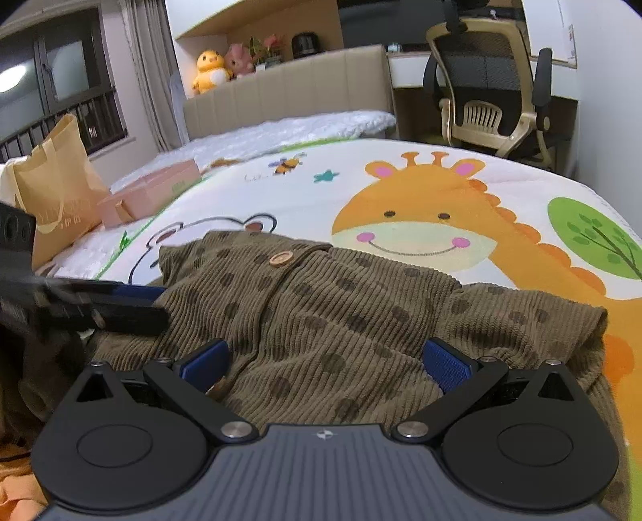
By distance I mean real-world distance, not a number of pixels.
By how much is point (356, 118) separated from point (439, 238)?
973 mm

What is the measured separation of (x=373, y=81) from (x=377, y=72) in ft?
0.16

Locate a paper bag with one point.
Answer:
[56, 188]

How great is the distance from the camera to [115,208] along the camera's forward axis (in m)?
0.54

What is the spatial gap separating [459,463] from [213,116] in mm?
2102

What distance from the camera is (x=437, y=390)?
0.10m

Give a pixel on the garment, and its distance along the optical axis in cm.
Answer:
[341, 305], 13.9 cm

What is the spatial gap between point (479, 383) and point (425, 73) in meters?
1.43

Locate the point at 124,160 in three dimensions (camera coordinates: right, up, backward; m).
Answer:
(-1.830, 1.027, -2.159)

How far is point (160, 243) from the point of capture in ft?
1.29

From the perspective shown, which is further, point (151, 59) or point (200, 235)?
point (151, 59)

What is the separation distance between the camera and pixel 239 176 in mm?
549

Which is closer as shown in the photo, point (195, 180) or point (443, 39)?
point (195, 180)

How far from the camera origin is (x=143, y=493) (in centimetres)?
3.3

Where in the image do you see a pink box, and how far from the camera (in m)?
(153, 196), 0.527 m

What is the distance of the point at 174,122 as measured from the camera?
228.1cm

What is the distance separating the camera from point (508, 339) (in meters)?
0.11

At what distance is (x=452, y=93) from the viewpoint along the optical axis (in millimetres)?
1045

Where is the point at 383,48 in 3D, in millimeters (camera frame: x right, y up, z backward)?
(278, 1057, -1105)

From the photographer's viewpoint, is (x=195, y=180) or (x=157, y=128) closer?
(x=195, y=180)

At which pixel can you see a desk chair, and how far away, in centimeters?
(494, 104), 89.1 centimeters
